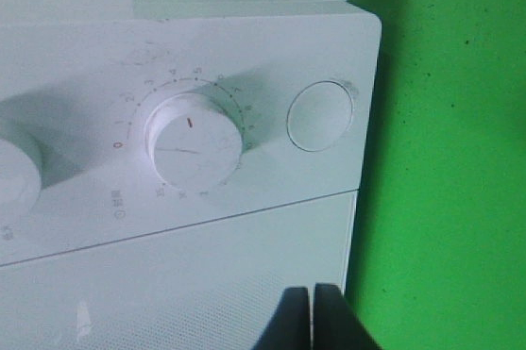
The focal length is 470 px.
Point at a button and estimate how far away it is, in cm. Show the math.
Position in the image: (319, 114)
Edges: (292, 142), (346, 89)
Size in the image = √((346 - 292)² + (142 - 89)²) = 76 px
True size ≈ 3.4 cm
Distance from the camera = focal length · true size / size in the image = 470 · 3.4 / 76 = 21.0 cm
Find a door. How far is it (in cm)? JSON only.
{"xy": [168, 309], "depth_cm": 24.3}
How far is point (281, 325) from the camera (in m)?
0.10
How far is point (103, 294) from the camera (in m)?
0.22
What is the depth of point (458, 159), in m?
0.21
